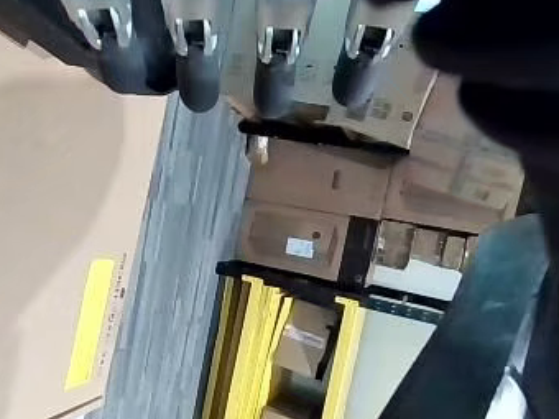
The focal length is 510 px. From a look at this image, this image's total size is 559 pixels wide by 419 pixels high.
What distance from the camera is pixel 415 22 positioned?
71 mm

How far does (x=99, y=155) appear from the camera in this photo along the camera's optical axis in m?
0.362

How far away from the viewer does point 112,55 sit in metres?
0.133

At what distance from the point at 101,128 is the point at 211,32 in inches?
9.89

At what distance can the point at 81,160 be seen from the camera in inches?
13.54

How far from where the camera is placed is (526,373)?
185 millimetres

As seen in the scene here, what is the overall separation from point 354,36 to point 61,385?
32.7 cm

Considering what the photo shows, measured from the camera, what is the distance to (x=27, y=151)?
0.966 ft

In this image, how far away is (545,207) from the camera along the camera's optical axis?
7.8 centimetres

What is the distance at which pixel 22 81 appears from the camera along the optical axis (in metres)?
0.284

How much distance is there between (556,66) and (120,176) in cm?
36.3

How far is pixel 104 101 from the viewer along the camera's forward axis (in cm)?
35.9

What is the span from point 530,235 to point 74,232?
0.277 meters

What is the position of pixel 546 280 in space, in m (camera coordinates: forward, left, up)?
(0.167, -0.083, -0.023)

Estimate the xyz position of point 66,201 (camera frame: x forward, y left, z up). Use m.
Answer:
(0.334, 0.140, 0.005)

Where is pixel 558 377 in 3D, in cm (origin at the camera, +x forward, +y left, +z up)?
(19.4, -10.3, -6.3)

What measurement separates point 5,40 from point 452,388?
26.8cm
